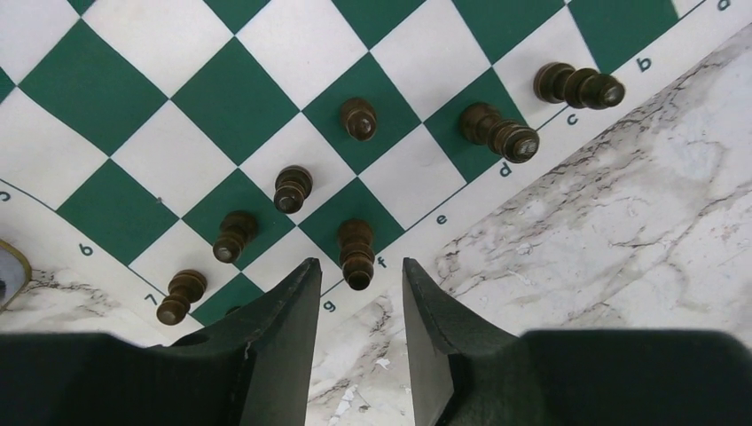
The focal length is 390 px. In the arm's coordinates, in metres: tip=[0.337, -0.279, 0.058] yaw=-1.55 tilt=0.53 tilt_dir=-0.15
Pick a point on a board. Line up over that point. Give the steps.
Board: pixel (170, 97)
Where the gripper would land: (358, 252)
Gap right in the picture ~ -0.073 m
Gap up in the picture ~ 0.062 m
Picture right, in the arm's axes = (cos(yaw), sin(yaw)) = (cos(-1.55), sin(-1.55)) = (0.021, -1.000)
Picture up, in the arm's axes = (-sin(yaw), cos(yaw)) = (1.000, 0.021)
Move = gap right * picture right + gap up * picture up = -0.073 * (0.021, -1.000) + 0.062 * (1.000, 0.021) = (0.060, 0.074) m
New position = tip + move = (0.337, -0.279) + (0.060, 0.074) = (0.397, -0.205) m
Distance to move = sqrt(0.060**2 + 0.074**2) = 0.095 m
Lined up before moving (within 0.02 m)? 0.095 >= 0.02, so no
